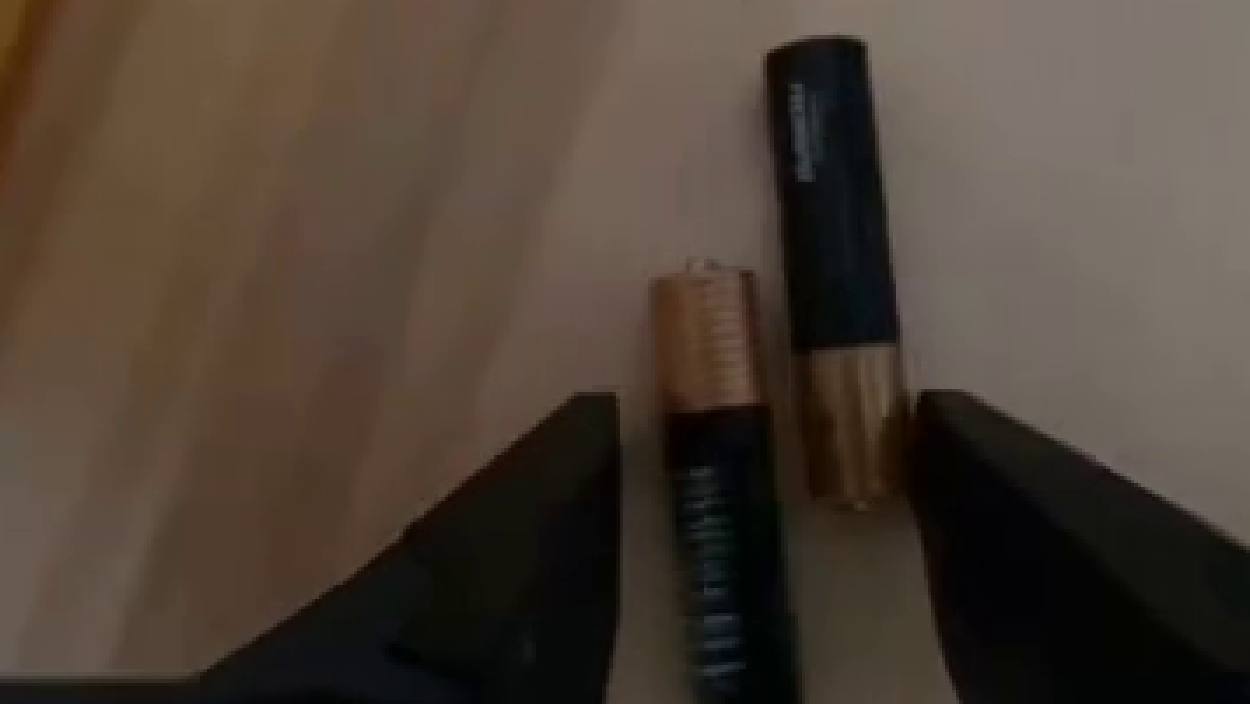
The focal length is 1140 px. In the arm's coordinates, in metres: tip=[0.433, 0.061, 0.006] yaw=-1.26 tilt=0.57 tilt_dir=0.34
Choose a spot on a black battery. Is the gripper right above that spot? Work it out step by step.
Black battery: at (730, 509)
Going straight down, the gripper lands at: (761, 443)
Offset right in the image ~ -0.004 m
Offset up in the image ~ -0.006 m
Image right, in the arm's axes = (cos(yaw), sin(yaw)) = (cos(-1.26), sin(-1.26)) = (0.306, -0.952)
Image up, in the arm's axes = (-sin(yaw), cos(yaw)) = (0.952, 0.306)
Move = offset right * image right + offset up * image up = -0.004 * (0.306, -0.952) + (-0.006) * (0.952, 0.306) = (-0.007, 0.002) m
Target = tip + move = (0.433, 0.061) + (-0.007, 0.002) = (0.426, 0.063) m
Distance to move = sqrt((-0.007)**2 + 0.002**2) = 0.007 m
Lined up (within 0.02 m)? 0.007 < 0.02, so yes
